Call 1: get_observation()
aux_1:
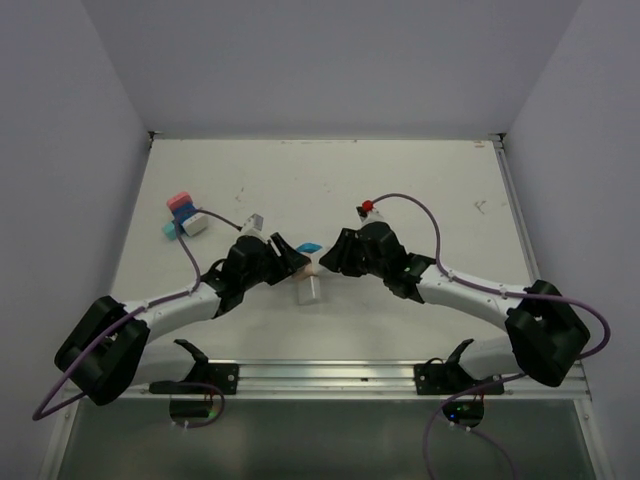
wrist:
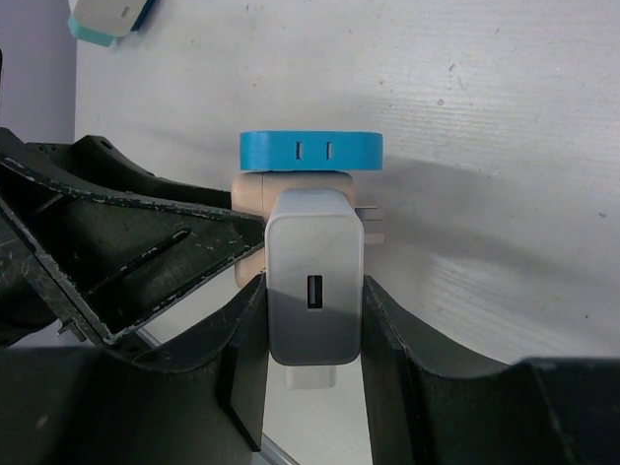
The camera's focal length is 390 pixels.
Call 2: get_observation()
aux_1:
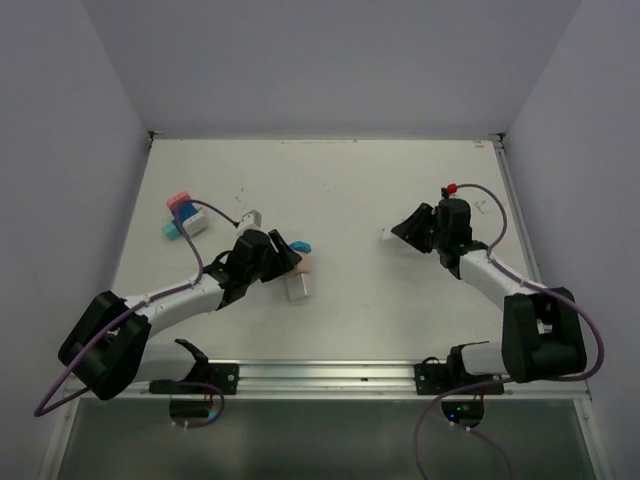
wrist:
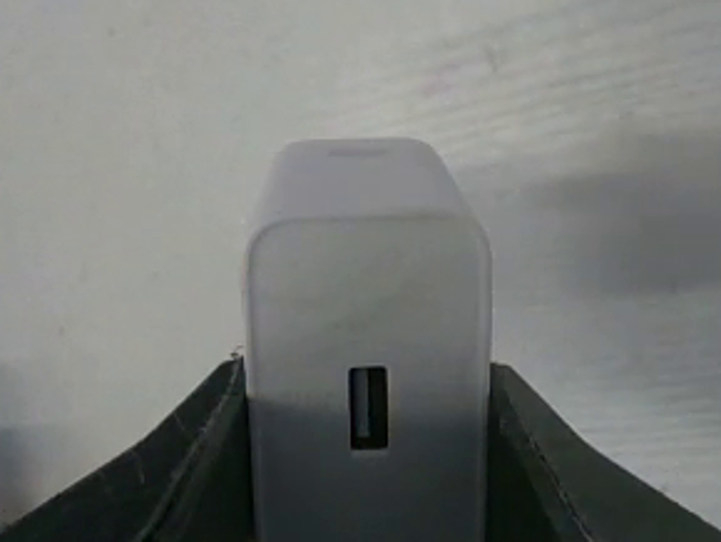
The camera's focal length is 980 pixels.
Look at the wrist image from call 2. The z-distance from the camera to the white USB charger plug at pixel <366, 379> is 4.9 inches.
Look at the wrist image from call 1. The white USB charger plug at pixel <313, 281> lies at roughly 4.9 inches from the camera.
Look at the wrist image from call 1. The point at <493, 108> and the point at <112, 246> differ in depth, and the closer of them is the point at <112, 246>.
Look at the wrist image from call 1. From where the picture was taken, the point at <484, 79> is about 7.9 inches away.
